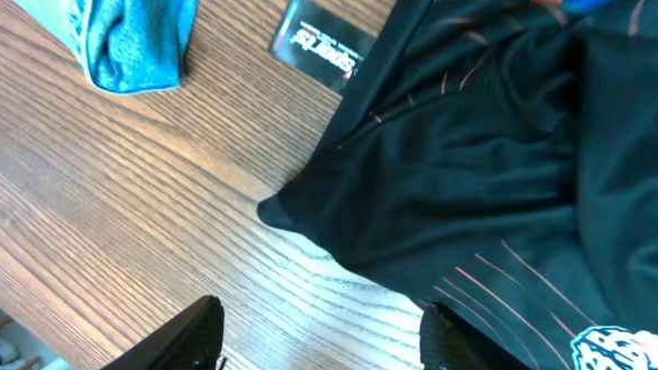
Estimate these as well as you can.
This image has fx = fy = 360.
(1) Distance of the point at (481,261) from the lens? A rough figure will do.
Solution: 7 inches, roughly.
(2) Is the point at (187,331) farther from the camera than the point at (574,290)? Answer yes or no.
Solution: No
(3) I'm trying to figure out how much farther back the point at (237,142) is than the point at (457,55). Any idea? A rough figure will do.
Solution: It's 2 inches farther away.
